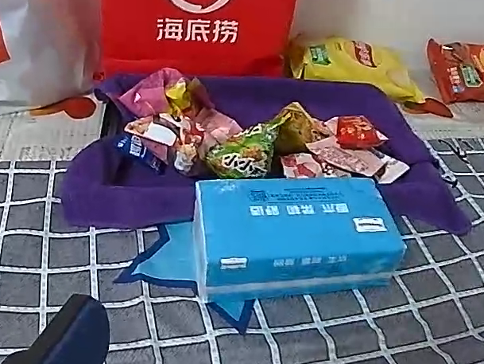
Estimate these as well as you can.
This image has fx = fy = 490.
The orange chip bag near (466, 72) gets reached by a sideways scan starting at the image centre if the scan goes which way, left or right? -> right
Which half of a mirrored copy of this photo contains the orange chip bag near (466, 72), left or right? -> left
